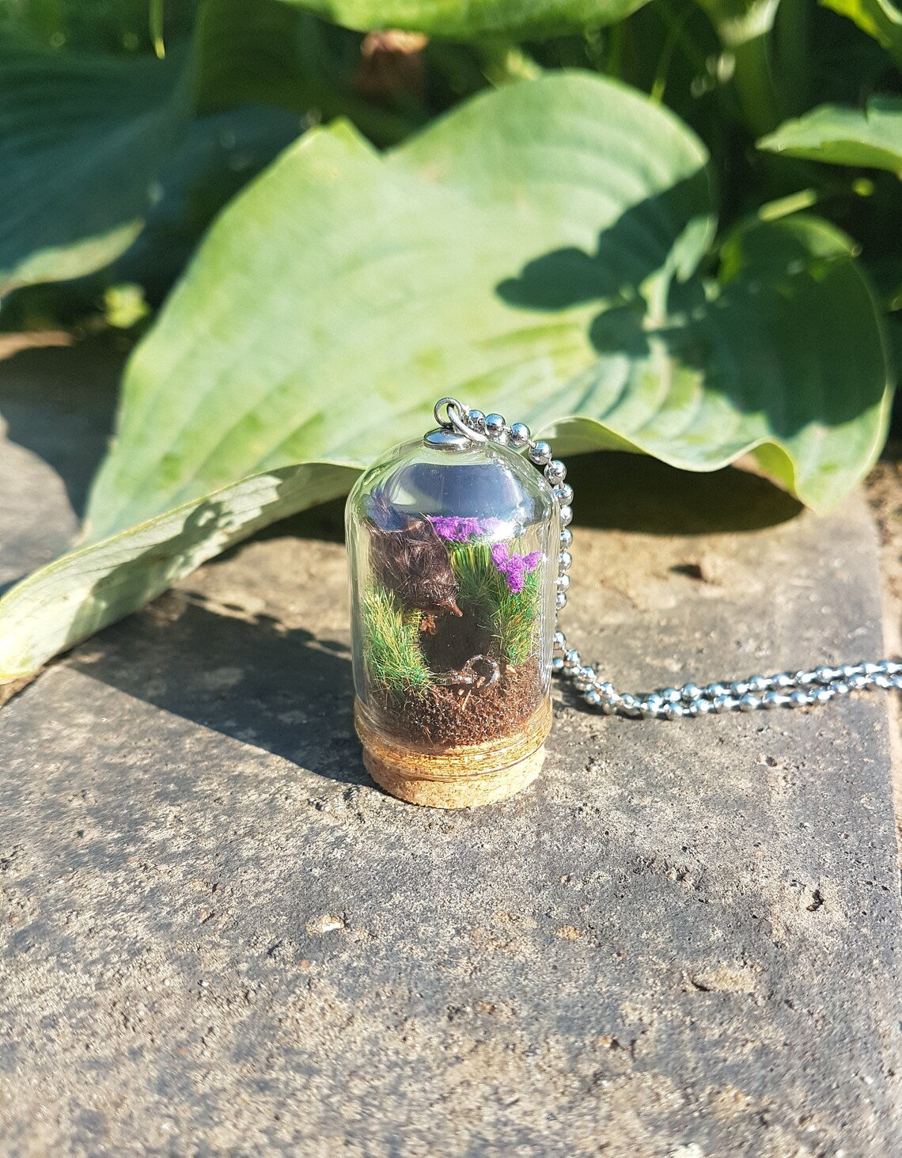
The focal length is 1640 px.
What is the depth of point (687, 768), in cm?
17.8
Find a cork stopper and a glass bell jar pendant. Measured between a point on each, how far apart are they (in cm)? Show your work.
Cork stopper: at (456, 765), depth ≈ 16.8 cm
Glass bell jar pendant: at (454, 615), depth ≈ 16.7 cm
Gap in the image plane ≈ 1.5 cm
Depth gap = 16.8 - 16.7 = 0.1 cm
Total distance = √(gap in the image plane² + depth gap²) = √(1.5² + 0.1²) = 1.5 cm
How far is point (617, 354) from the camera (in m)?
0.23
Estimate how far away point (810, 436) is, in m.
0.22
